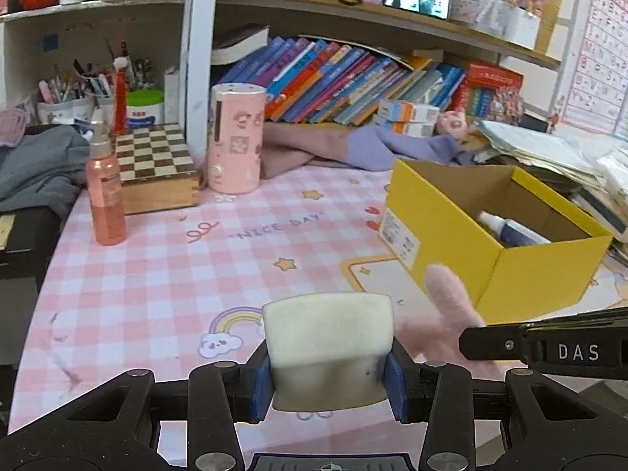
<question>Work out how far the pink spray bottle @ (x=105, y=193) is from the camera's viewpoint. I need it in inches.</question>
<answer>roughly 16.3 in</answer>
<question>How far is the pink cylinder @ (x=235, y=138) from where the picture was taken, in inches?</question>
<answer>roughly 22.1 in</answer>
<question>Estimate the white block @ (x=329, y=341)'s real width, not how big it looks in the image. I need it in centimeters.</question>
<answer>roughly 4.0 cm</answer>
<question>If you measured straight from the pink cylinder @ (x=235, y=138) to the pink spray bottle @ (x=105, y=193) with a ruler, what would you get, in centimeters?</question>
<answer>roughly 21.8 cm</answer>
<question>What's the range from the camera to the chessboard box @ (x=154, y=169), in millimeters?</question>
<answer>roughly 545 mm</answer>
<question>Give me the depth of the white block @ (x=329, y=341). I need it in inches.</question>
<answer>roughly 4.9 in</answer>
